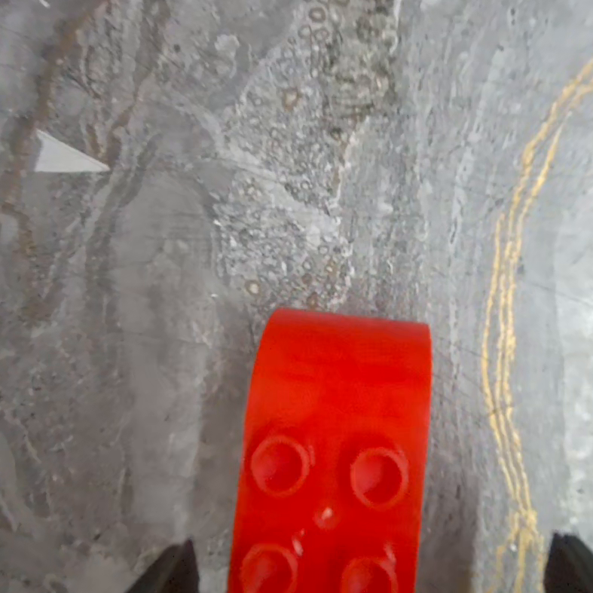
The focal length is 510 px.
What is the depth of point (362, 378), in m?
0.089
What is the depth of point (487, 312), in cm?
12.3
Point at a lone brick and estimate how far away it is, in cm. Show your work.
Position in the image: (334, 476)
Edge pixels: (240, 470), (423, 488)
Span in the image = sqrt((423 - 240)**2 + (488 - 470)**2) = 184 px
Physical span ~ 3.1 cm
Depth = focal length * physical span / span in the image = 510 * 3.1 / 184 = 8.6 cm
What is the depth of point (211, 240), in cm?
12.6
